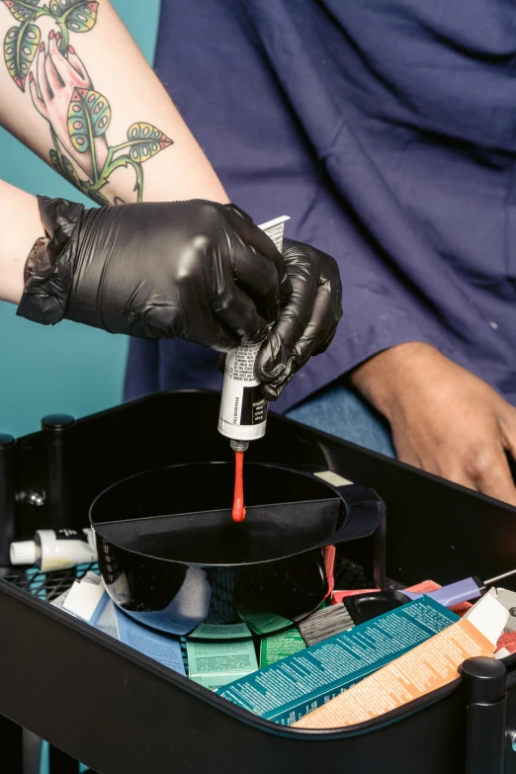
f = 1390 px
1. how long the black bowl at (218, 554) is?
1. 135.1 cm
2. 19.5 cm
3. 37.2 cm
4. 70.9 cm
2
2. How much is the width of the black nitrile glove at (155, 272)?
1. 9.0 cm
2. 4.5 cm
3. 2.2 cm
1
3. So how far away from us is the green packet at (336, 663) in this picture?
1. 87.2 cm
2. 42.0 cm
1
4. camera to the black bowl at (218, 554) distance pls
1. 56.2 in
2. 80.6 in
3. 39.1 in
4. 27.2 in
3
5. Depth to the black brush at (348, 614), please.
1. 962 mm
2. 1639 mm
1
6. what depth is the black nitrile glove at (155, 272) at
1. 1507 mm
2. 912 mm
2
